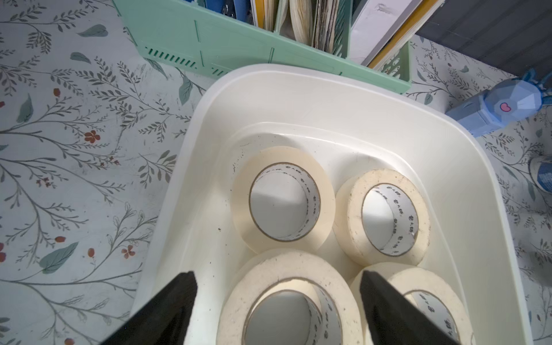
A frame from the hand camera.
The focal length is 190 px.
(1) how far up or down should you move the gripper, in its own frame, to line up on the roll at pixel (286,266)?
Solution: down by 4.9 centimetres
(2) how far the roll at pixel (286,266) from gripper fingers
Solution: 7.0 centimetres
